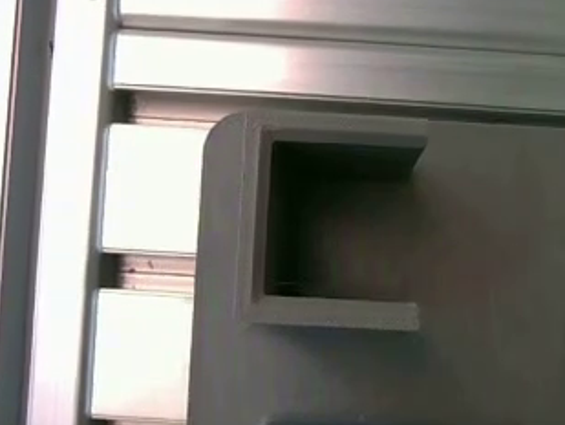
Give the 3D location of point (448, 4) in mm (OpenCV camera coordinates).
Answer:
(41, -51, 179)

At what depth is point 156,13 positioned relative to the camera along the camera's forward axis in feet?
0.604

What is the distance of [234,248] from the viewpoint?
6.69 inches

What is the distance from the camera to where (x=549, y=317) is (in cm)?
16.3

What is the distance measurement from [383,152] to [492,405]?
0.067 meters

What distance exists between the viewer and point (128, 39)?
0.603ft

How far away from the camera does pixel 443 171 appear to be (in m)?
0.169

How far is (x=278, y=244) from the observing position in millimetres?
150

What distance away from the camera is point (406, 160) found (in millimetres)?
145

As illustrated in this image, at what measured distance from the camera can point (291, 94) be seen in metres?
0.179

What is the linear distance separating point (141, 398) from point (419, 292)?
0.233ft

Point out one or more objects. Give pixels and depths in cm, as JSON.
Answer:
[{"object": "grey fixture", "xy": [560, 407], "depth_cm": 16.0}]

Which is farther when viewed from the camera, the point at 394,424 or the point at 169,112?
the point at 169,112

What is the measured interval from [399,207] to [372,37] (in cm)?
4.4

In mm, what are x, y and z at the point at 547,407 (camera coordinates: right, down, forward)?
(61, 45, 160)

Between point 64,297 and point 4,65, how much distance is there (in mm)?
58

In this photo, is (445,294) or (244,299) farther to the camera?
(445,294)
